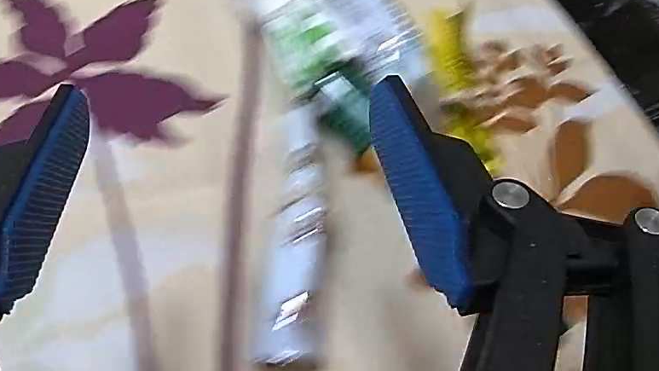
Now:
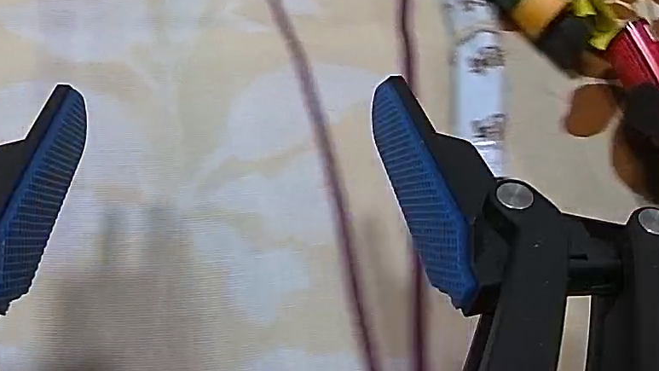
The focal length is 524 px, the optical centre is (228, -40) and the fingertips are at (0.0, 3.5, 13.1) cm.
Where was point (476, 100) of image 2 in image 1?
[282, 276]
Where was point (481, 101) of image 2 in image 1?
[287, 276]
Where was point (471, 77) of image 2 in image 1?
[282, 250]
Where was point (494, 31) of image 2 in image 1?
[321, 192]
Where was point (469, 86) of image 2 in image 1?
[279, 260]
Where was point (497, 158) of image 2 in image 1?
[295, 337]
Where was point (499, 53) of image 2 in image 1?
[315, 224]
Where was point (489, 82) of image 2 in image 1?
[300, 255]
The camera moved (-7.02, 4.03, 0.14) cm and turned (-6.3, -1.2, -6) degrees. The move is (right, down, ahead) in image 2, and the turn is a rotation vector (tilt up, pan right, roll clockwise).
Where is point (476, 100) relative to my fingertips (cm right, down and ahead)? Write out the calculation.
Same point in image 1: (282, 276)
Lens distortion: too large to triangulate
Depth ≈ 15.2 cm
Right of the camera ≈ 8.0 cm
Down from the camera ≈ 4.6 cm
From the fingertips = (right, down, depth) - fingertips = (8.0, 4.6, 15.2) - (0.0, 3.5, 13.1) = (8.0, 1.1, 2.1) cm
Between the fingers? no
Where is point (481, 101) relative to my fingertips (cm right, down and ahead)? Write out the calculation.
Same point in image 1: (287, 276)
Lens distortion: too large to triangulate
Depth ≈ 15.1 cm
Right of the camera ≈ 8.2 cm
Down from the camera ≈ 4.5 cm
From the fingertips = (right, down, depth) - fingertips = (8.2, 4.5, 15.1) - (0.0, 3.5, 13.1) = (8.2, 1.0, 2.0) cm
Between the fingers? no
